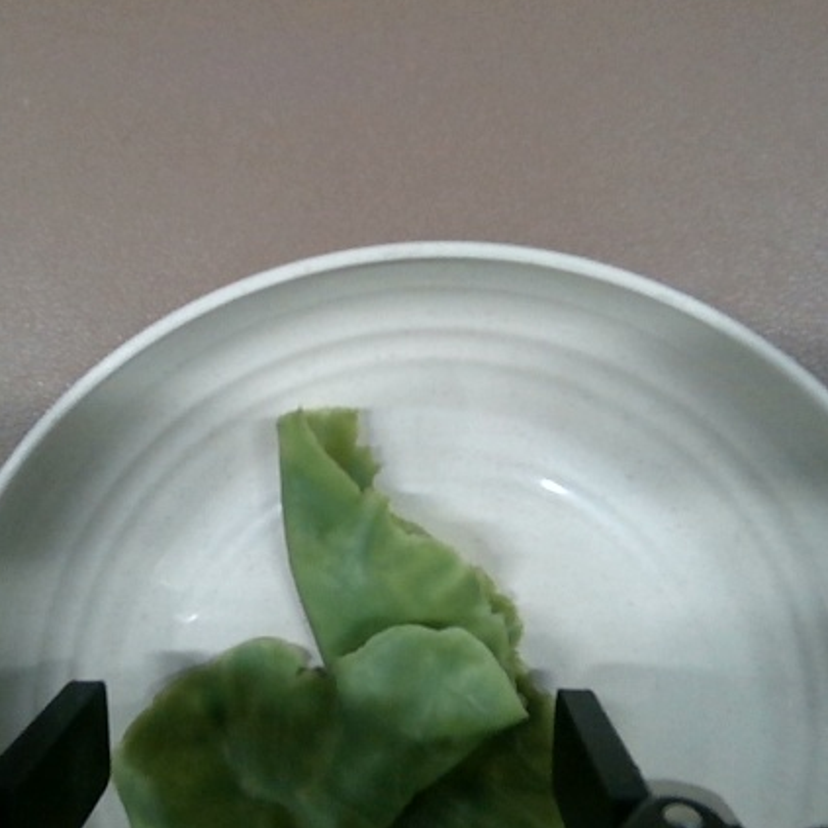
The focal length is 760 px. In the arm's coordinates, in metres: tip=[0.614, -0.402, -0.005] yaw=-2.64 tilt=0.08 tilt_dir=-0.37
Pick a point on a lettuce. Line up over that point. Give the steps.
Lettuce: pixel (357, 744)
Spot straight below the gripper: (332, 723)
Gap right in the picture: about 0.007 m
Gap up in the picture: about 0.004 m
Picture right, in the arm's axes = (cos(yaw), sin(yaw)) = (cos(-2.64), sin(-2.64)) = (-0.877, -0.481)
Picture up, in the arm's axes = (-sin(yaw), cos(yaw)) = (0.481, -0.877)
Move = gap right * picture right + gap up * picture up = 0.007 * (-0.877, -0.481) + 0.004 * (0.481, -0.877) = (-0.004, -0.007) m
Target = tip + move = (0.614, -0.402) + (-0.004, -0.007) = (0.610, -0.409) m
Distance to move = sqrt((-0.004)^2 + (-0.007)^2) = 0.008 m
Lined up to begin with (within 0.02 m)? 0.008 < 0.02, so yes
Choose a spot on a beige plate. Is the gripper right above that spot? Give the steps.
Beige plate: pixel (688, 410)
Spot straight below the gripper: (332, 723)
Gap right in the picture: about 0.070 m
Gap up in the picture: about 0.067 m
Picture right, in the arm's axes = (cos(yaw), sin(yaw)) = (cos(-2.64), sin(-2.64)) = (-0.877, -0.481)
Picture up, in the arm's axes = (-sin(yaw), cos(yaw)) = (0.481, -0.877)
Move = gap right * picture right + gap up * picture up = 0.070 * (-0.877, -0.481) + 0.067 * (0.481, -0.877) = (-0.029, -0.092) m
Target = tip + move = (0.614, -0.402) + (-0.029, -0.092) = (0.585, -0.494) m
Distance to move = sqrt((-0.029)^2 + (-0.092)^2) = 0.096 m
Lined up (within 0.02 m)? 0.096 >= 0.02, so no
